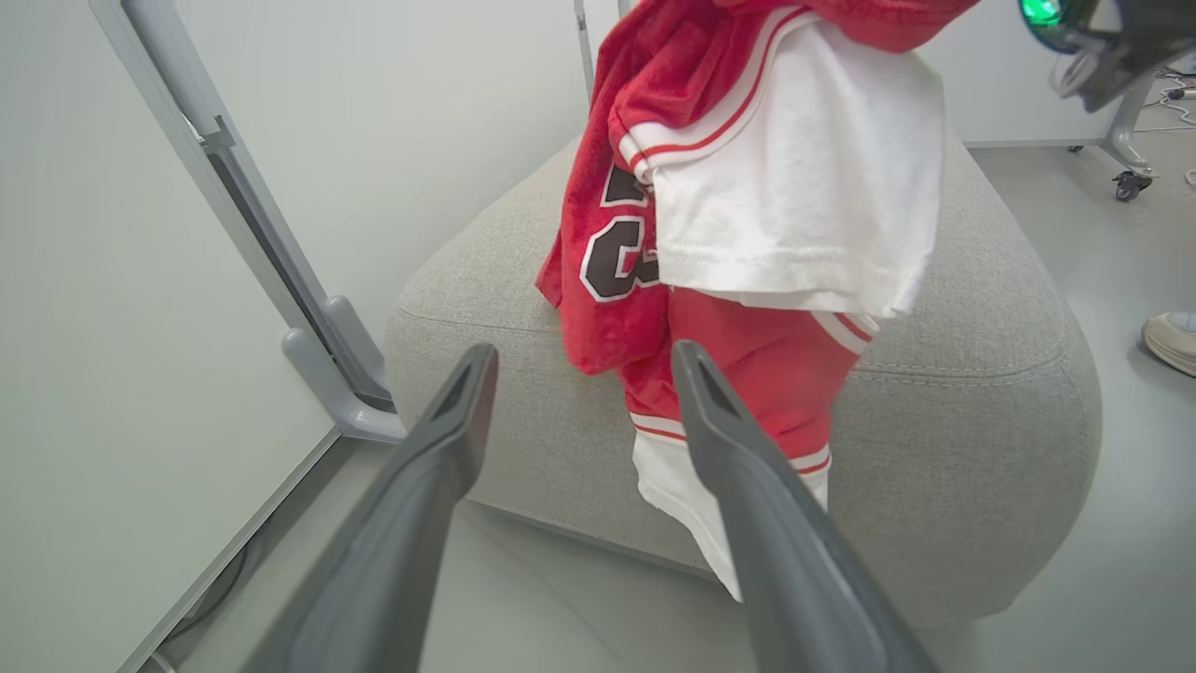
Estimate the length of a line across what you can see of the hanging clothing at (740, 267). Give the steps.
True size ≈ 15.0 cm
Edge pixels: (561, 218), (905, 313)
Size in the image = √((905 − 561)² + (313 − 218)²) = 357 px
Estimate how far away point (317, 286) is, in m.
0.631
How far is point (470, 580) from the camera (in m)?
0.531
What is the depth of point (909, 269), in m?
0.160
